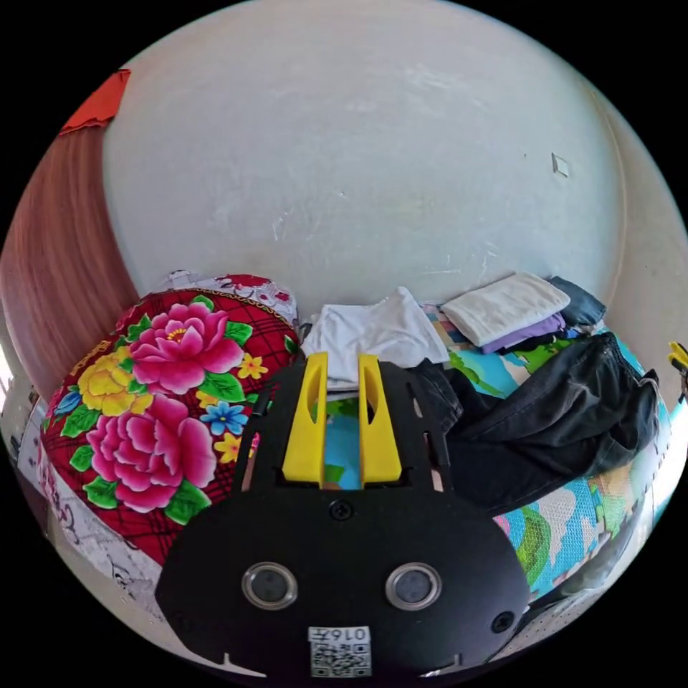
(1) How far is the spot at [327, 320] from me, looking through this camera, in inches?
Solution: 25.5
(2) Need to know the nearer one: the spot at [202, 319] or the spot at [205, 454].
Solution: spot at [205, 454]
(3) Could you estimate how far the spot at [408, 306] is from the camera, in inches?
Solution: 25.0
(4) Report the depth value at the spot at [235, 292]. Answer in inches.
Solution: 24.2
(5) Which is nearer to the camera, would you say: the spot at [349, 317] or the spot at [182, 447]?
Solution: spot at [182, 447]
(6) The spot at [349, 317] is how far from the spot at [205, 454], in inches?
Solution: 22.4
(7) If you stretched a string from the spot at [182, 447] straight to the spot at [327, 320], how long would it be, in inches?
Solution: 20.8
